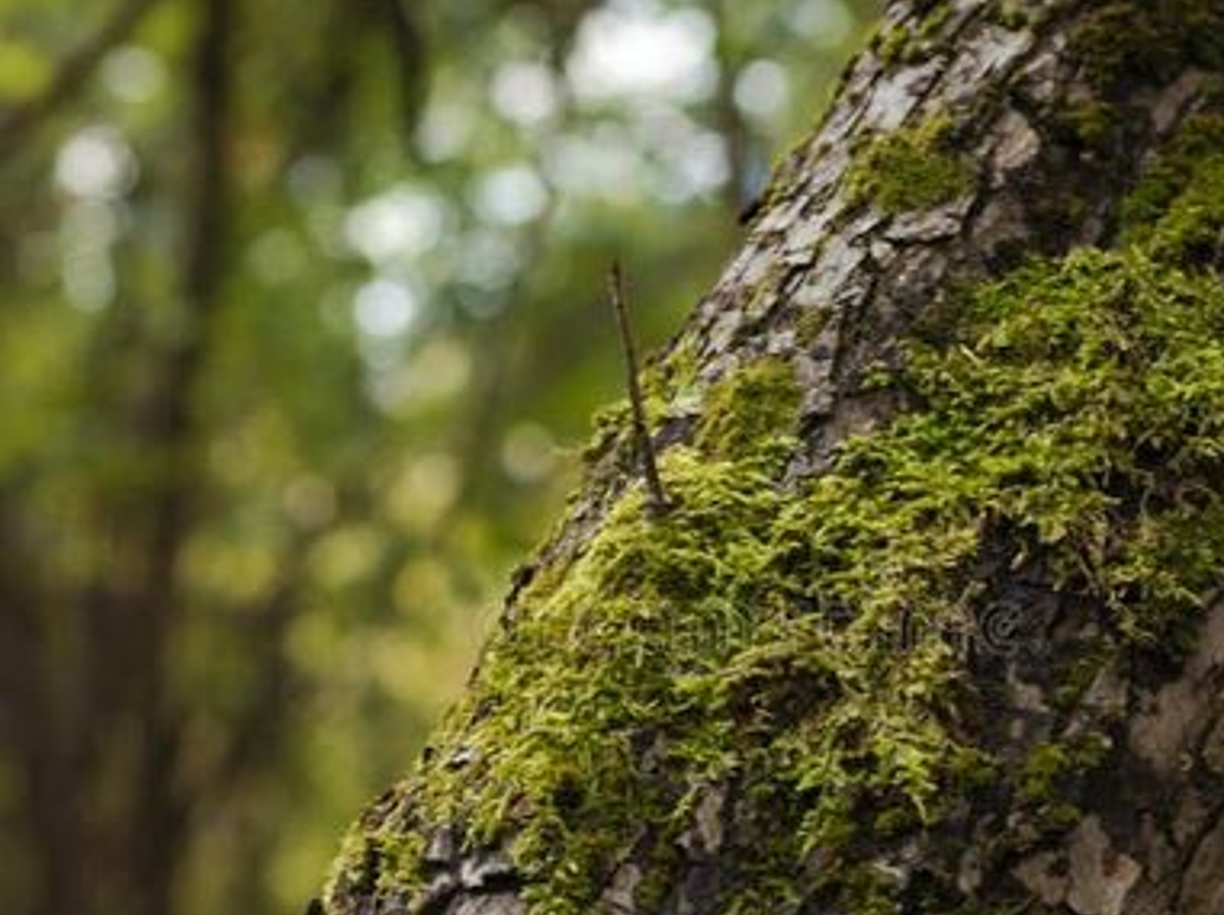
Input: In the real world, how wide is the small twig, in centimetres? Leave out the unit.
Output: 0.4
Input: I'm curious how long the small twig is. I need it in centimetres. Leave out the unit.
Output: 7.9
